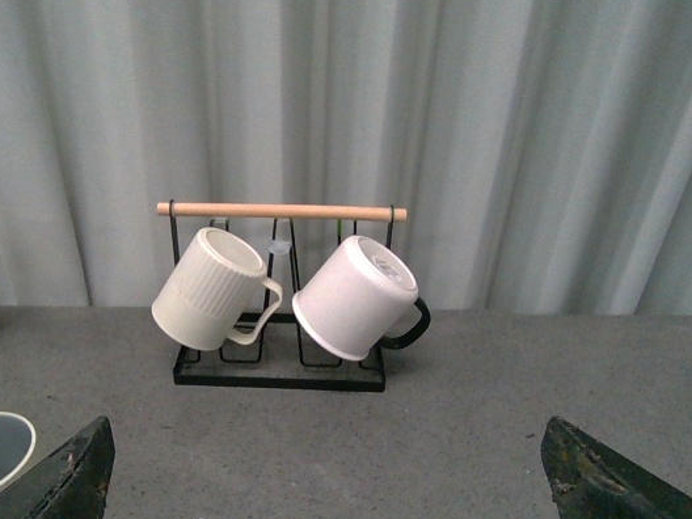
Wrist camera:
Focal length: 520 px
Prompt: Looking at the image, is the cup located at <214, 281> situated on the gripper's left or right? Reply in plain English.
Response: left

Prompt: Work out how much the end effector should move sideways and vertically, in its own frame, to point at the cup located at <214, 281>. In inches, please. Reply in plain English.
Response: It's 2.5 inches left and 5.6 inches down.

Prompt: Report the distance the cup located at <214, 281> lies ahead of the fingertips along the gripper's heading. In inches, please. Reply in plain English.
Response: About 13.8 inches.

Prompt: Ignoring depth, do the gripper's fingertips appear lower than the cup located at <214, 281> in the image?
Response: Yes.

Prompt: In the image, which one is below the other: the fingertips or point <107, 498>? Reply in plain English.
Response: Point <107, 498> appears below the fingertips in the image.

